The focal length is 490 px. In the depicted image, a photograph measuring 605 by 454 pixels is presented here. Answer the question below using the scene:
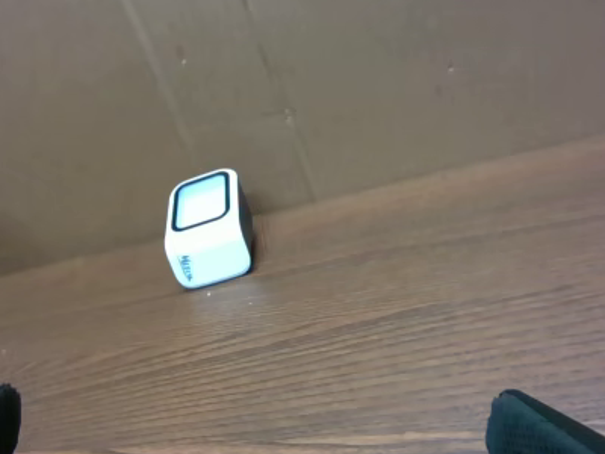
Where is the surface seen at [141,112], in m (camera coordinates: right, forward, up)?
(-0.214, 0.635, 0.152)

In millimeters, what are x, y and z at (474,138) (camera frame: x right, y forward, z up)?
(194, 581, 101)

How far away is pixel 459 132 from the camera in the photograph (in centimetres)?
58.0

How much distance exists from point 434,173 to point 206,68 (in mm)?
304

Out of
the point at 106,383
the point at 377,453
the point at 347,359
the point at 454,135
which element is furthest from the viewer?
the point at 454,135

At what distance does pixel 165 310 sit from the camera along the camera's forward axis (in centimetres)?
52.4

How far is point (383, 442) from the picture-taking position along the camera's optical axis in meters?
0.299

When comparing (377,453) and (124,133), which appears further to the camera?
(124,133)

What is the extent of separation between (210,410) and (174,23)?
44.0cm

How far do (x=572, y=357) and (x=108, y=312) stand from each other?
0.469m

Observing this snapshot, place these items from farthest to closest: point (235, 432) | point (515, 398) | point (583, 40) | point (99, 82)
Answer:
point (99, 82)
point (583, 40)
point (235, 432)
point (515, 398)

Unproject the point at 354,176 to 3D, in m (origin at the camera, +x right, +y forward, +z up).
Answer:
(0.064, 0.628, 0.064)

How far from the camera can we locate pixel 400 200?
1.899ft

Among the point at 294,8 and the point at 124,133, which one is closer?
the point at 294,8

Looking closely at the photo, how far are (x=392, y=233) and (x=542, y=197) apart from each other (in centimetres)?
14.2

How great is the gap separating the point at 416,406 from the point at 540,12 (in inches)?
16.24

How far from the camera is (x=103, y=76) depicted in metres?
0.618

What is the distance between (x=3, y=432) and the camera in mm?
86

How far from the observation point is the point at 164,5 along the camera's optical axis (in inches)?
22.09

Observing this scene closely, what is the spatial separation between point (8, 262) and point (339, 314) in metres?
0.680

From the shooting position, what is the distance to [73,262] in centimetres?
75.5

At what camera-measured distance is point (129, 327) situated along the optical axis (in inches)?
20.29

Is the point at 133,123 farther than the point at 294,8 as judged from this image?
Yes
